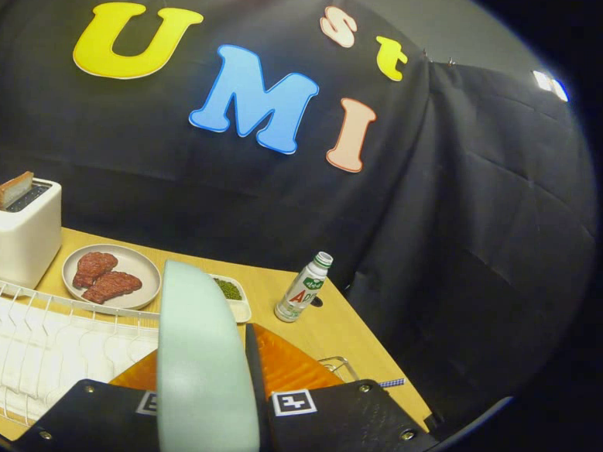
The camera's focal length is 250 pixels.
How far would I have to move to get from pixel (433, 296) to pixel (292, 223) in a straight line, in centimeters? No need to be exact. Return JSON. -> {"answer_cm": 62}
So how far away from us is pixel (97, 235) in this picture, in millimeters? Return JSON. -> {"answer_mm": 538}
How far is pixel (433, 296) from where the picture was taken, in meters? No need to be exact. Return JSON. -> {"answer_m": 0.82}
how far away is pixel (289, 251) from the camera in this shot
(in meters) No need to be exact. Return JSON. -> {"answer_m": 0.94}
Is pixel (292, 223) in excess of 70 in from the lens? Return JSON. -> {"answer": false}
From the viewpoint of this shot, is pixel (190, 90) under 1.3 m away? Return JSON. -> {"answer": true}
